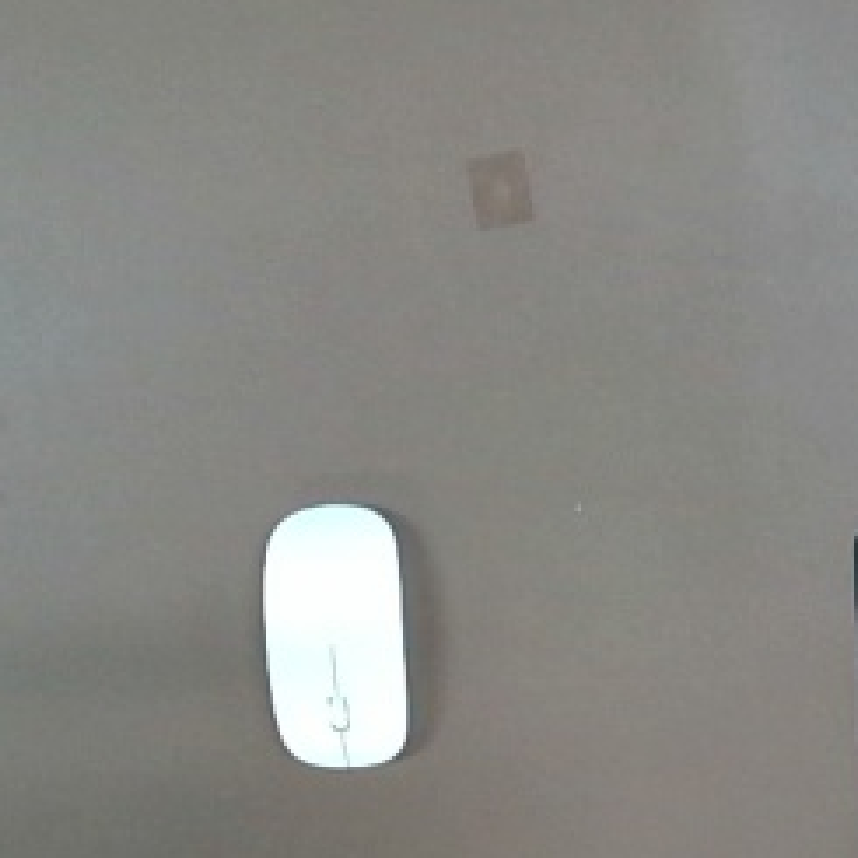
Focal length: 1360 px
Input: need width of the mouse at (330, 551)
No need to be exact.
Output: 58 millimeters
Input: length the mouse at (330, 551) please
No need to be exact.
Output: 112 millimeters
